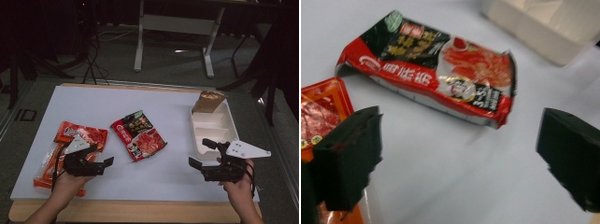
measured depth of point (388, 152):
18.5cm
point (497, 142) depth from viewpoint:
22.6cm
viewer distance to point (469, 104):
20.8cm
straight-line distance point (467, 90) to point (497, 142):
6.5cm
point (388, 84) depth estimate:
22.1cm
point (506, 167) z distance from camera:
20.8cm
